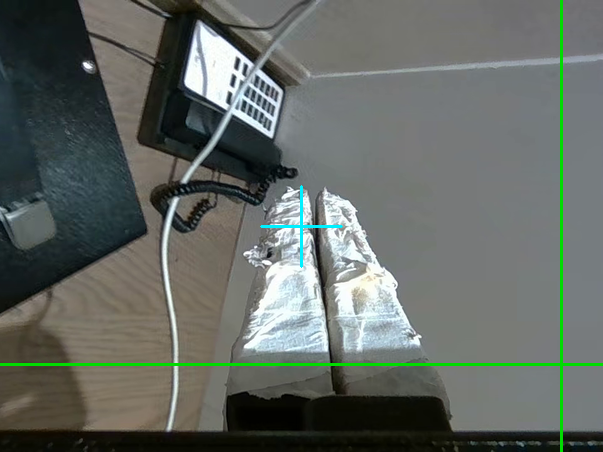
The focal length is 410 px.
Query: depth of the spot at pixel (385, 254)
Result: around 474 millimetres
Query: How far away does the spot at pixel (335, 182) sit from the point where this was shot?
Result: around 512 millimetres
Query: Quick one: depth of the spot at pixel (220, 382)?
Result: around 570 millimetres
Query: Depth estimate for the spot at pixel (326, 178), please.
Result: around 519 millimetres
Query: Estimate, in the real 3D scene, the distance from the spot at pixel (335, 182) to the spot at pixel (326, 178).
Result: around 14 millimetres
